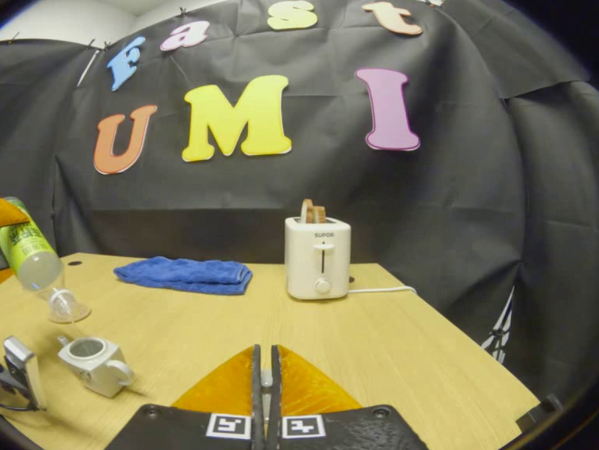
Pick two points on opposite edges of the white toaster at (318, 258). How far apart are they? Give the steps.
Real size ≈ 12.9 cm
Opposite edges: (284, 258), (349, 258)
Size in pixels = 349 - 284 = 65 px
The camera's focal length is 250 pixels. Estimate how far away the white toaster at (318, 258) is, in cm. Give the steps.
Depth = focal length · real size / size in pixels = 250 · 12.9 / 65 = 49.6 cm
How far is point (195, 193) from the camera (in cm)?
75.9
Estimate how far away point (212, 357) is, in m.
0.287
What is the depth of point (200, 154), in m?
0.746
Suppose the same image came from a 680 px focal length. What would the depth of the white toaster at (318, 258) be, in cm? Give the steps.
Depth = focal length · real size / size in pixels = 680 · 12.9 / 65 = 135.0 cm
